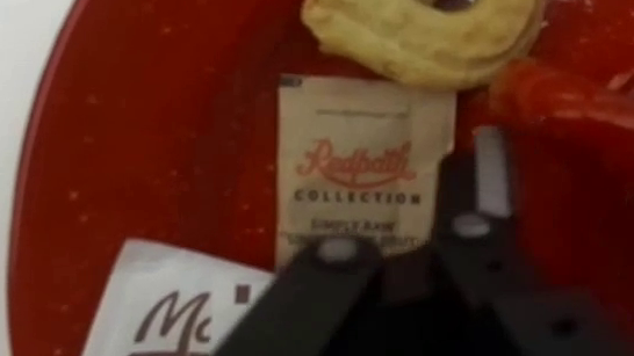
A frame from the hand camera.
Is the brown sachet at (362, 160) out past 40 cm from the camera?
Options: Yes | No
No
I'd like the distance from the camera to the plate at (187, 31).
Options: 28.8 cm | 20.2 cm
20.2 cm
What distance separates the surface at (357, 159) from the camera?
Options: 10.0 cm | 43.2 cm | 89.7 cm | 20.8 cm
20.8 cm
